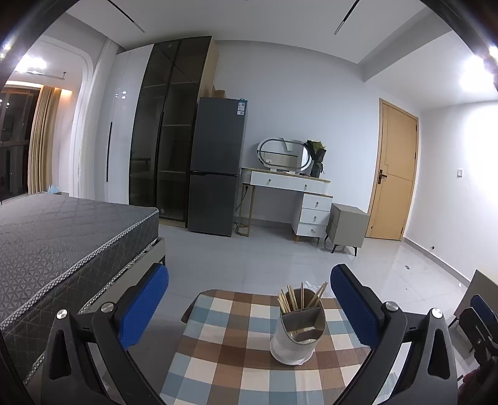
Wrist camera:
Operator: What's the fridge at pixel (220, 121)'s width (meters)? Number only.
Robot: 0.49
